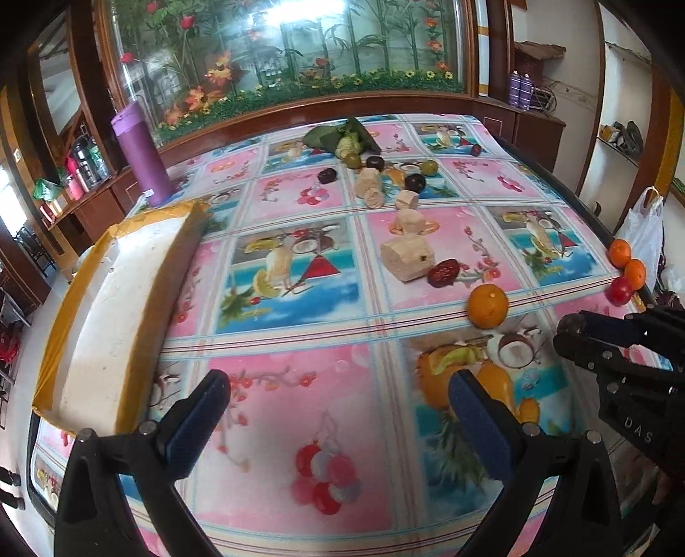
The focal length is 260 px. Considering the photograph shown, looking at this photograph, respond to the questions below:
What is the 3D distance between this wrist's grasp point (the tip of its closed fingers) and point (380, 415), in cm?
4.9

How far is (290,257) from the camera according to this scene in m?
0.245

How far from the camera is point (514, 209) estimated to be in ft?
0.853

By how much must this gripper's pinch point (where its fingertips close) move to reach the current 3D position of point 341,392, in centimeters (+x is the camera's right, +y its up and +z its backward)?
(0.2, -2.7, -2.9)

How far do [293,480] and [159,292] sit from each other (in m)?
0.188

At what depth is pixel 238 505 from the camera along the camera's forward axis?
11.3 centimetres

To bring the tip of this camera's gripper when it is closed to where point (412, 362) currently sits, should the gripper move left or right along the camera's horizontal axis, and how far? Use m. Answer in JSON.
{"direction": "right", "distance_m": 0.049}

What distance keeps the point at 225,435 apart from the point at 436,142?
1.734 feet

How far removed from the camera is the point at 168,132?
96.8 centimetres

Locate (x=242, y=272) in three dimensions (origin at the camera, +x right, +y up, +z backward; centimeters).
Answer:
(-9.2, 2.2, -24.1)

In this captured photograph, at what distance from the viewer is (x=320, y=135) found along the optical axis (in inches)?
15.75

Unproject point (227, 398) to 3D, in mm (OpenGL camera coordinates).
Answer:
(-49, -46, -103)

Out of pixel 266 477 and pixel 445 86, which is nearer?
pixel 266 477

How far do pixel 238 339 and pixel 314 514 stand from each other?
0.138m

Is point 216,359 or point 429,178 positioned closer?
point 216,359

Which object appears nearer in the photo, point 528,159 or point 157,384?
point 157,384

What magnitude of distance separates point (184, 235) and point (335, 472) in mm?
262

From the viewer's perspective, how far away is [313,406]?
155 millimetres

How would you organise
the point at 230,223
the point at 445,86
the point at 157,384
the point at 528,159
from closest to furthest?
the point at 157,384
the point at 230,223
the point at 528,159
the point at 445,86

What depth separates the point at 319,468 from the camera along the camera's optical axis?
129 millimetres

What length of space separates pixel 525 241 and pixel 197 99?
1.404m

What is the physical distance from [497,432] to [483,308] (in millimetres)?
112

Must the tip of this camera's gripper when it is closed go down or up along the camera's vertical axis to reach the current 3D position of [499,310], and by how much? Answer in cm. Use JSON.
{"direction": "up", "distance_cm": 2.5}

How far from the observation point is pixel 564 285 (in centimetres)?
18.3

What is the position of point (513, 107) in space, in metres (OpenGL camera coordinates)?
(0.911, 0.975, -0.867)

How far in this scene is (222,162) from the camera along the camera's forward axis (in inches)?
17.97

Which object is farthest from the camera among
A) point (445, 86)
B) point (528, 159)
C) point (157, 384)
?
point (445, 86)
